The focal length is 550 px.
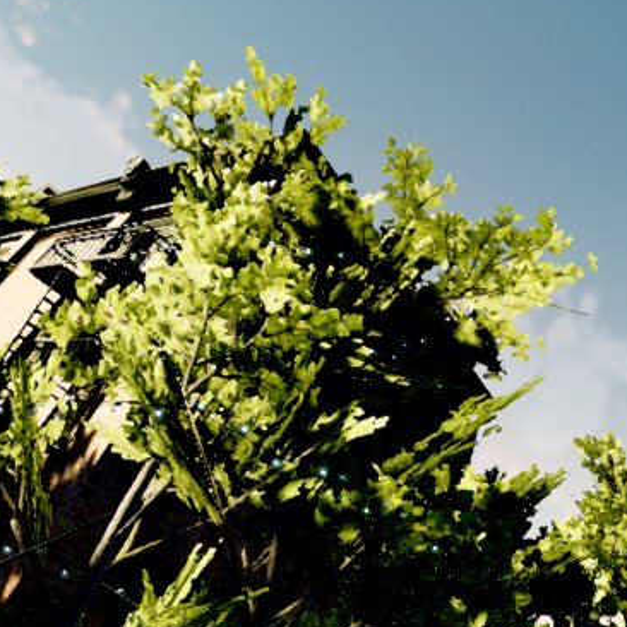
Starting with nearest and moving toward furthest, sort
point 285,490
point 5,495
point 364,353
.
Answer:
point 285,490 → point 5,495 → point 364,353

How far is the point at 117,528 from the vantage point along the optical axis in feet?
20.1

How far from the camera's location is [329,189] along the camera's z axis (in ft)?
21.8

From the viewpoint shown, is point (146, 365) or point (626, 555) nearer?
point (146, 365)

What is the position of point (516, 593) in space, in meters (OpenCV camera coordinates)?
(1.66, 2.24, 4.49)

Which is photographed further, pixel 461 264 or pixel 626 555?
pixel 626 555

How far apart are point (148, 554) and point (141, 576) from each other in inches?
20.8

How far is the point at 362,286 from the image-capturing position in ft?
19.8

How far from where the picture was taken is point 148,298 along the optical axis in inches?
253

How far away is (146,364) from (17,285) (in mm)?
12552

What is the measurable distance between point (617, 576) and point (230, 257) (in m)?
21.0

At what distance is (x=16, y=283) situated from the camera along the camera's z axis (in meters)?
16.6

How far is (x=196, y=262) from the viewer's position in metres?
4.05

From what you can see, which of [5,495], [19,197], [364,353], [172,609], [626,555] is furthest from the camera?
[626,555]

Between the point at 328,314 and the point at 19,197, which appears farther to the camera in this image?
the point at 19,197

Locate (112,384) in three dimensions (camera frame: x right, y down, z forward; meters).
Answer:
(-1.99, 0.68, 6.15)

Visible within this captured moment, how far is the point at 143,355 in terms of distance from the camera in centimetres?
610

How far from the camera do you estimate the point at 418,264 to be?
21.7 feet

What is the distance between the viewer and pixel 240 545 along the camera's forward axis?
426 inches

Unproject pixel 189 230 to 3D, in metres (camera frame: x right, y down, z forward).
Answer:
(-0.83, -0.59, 3.94)

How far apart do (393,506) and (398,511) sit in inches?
26.7

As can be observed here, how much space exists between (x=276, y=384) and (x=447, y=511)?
1610mm

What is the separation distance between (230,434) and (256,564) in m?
1.58
